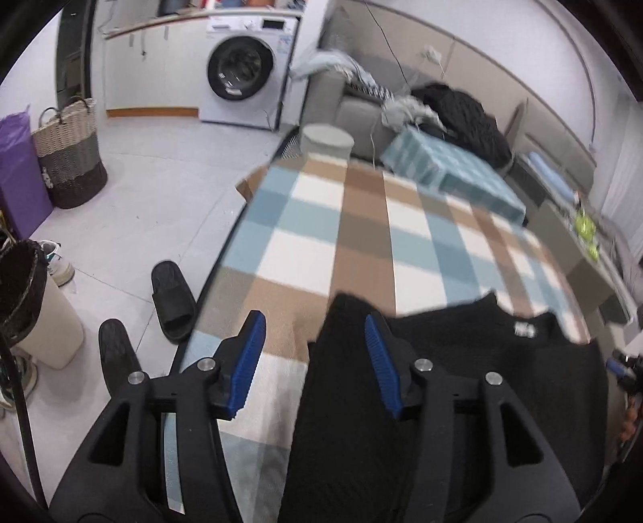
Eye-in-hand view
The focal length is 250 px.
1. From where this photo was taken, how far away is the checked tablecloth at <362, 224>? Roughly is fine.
32 centimeters
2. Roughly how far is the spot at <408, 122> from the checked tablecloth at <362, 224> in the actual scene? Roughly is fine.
136 centimeters
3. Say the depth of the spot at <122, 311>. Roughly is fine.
66 centimeters
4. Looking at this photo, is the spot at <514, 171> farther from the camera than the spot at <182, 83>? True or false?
true
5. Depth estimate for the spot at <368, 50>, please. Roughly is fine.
163 centimeters
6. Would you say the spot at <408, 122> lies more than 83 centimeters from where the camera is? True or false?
true
